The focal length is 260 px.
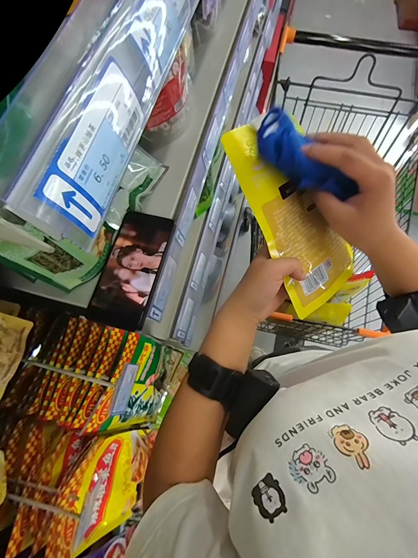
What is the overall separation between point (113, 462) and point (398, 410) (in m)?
0.558

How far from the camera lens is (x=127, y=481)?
548 mm

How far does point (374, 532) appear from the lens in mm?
126

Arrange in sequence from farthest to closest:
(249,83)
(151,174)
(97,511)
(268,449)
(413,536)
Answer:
(249,83)
(97,511)
(151,174)
(268,449)
(413,536)

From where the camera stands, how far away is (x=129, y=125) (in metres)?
0.164

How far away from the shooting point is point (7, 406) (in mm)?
486

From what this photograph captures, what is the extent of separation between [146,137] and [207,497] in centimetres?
47.4

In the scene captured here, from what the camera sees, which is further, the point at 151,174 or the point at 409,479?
the point at 151,174

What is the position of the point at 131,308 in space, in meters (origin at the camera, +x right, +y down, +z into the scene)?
(-0.101, 0.038, 0.341)

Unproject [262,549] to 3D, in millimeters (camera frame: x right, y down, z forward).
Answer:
(29, 144, 140)

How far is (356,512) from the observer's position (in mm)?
134

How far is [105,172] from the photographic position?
15.2cm

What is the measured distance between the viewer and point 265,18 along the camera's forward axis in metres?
0.930

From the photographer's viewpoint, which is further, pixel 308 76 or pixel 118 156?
pixel 308 76

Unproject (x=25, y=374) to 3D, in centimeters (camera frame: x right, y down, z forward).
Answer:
(-34.8, 18.0, 49.7)

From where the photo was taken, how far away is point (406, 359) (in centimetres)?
19.9

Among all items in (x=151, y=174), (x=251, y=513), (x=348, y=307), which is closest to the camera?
(x=251, y=513)

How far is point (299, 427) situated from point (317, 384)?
0.165 ft

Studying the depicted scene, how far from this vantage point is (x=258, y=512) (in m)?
0.155

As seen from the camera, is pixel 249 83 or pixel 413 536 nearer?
pixel 413 536

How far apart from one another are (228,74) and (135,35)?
0.436m

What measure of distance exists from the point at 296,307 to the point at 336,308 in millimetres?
456

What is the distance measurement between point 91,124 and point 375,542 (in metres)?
0.248
